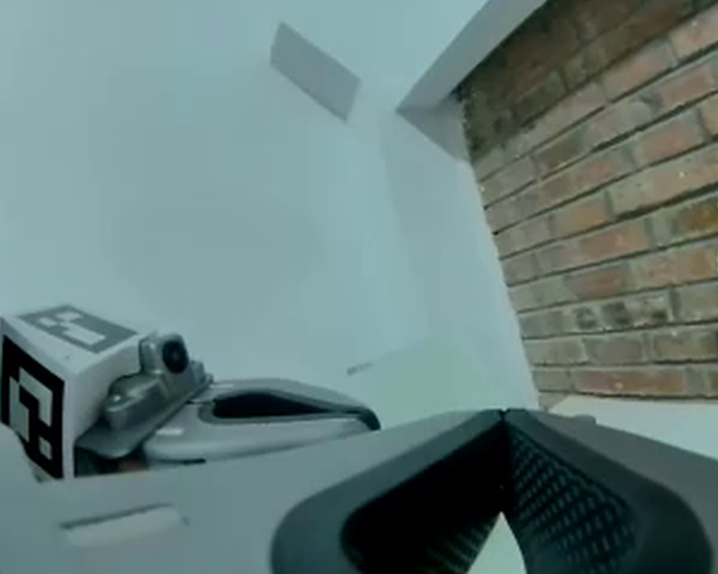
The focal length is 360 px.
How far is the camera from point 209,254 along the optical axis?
0.711 metres

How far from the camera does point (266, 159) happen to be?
2.499 feet

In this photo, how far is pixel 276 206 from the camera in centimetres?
75.4

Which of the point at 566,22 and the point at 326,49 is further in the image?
the point at 326,49

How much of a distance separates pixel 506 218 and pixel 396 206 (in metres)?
0.221

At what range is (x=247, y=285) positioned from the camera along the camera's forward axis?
0.720 m

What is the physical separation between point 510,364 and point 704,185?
0.511m

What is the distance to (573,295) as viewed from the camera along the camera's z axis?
54.4 centimetres

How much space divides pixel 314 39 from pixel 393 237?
44.7 cm

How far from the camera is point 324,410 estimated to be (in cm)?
22.4

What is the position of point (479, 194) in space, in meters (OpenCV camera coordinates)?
(0.250, -0.197, 0.726)

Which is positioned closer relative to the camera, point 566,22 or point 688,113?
point 688,113

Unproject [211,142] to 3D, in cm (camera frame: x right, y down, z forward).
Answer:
(-31.3, -27.9, 73.6)

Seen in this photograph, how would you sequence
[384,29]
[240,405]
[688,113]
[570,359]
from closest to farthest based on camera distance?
1. [240,405]
2. [688,113]
3. [570,359]
4. [384,29]

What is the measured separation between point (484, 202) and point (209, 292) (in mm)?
566

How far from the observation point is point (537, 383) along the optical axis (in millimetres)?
684

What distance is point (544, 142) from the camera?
1.737 feet

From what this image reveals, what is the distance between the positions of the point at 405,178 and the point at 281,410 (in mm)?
577

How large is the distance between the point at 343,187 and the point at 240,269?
0.878 feet

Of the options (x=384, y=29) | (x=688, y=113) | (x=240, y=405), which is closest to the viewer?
(x=240, y=405)

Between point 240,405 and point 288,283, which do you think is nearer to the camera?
point 240,405

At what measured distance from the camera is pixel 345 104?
0.790m

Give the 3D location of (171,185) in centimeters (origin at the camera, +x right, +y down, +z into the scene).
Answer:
(-36.8, -18.0, 70.2)
